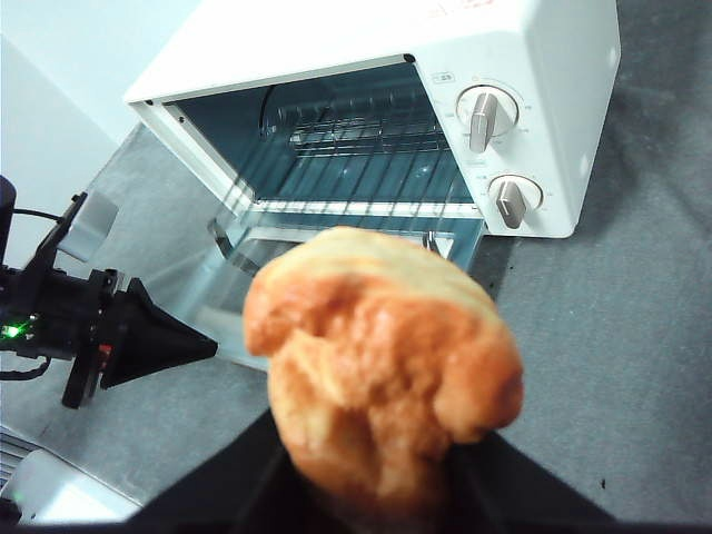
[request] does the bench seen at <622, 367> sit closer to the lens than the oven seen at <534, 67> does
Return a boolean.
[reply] false
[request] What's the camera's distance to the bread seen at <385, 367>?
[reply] 7.6 cm
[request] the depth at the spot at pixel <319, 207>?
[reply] 49.7 cm
